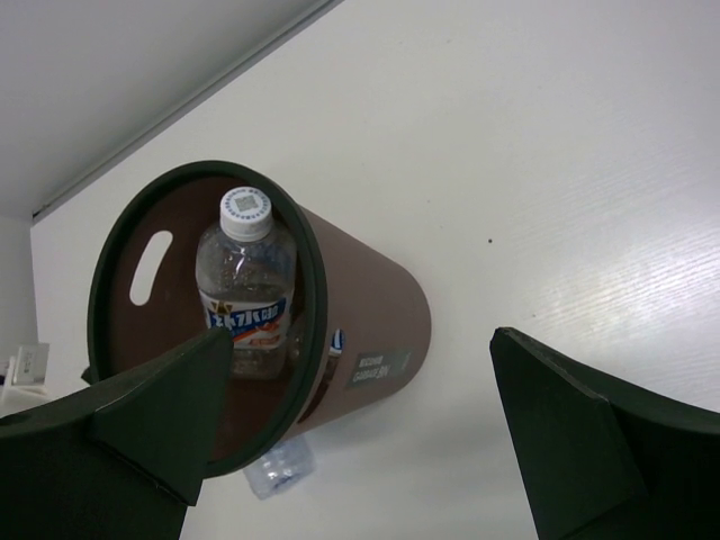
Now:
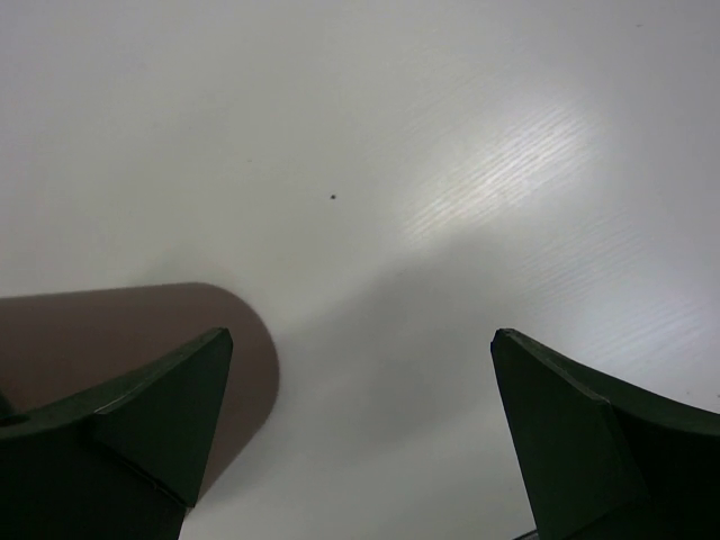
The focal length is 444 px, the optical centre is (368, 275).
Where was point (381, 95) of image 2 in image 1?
[550, 168]
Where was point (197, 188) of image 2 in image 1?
[383, 216]
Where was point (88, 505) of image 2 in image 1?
on the gripper
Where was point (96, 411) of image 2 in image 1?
on the gripper
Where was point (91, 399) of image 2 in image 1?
on the gripper
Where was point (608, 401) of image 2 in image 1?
on the gripper
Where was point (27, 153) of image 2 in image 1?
[269, 171]
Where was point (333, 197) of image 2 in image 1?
[490, 241]
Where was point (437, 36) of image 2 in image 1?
[608, 129]
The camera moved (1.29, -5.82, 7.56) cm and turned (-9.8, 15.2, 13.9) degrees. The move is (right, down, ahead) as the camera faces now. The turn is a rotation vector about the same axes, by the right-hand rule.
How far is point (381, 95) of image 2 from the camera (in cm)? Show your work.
Same point in image 1: (550, 168)
Lens distortion: small
Without the rotation = (550, 168) rotated by (9.8, -15.2, -13.9) degrees = (392, 66)
Disparity in y = 66 - 95 = -29 px
Pixels from centre = 66 - 275 = -209 px
Depth = (focal length * move down - pixels from centre * move ahead) / disparity = (444 * (-5.82) - (-209) * 7.56) / (-29) = (-2584.08 - (-1580.04)) / (-29) = -1004.04 / (-29) = 34.6 cm
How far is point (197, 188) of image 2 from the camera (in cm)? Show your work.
Same point in image 1: (383, 216)
Lens distortion: small
Without the rotation = (383, 216) rotated by (9.8, -15.2, -13.9) degrees = (237, 146)
Disparity in y = 146 - 188 = -42 px
Pixels from centre = 146 - 275 = -129 px
Depth = (focal length * move down - pixels from centre * move ahead) / disparity = (444 * (-5.82) - (-129) * 7.56) / (-42) = (-2584.08 - (-975.24)) / (-42) = -1608.84 / (-42) = 38.3 cm
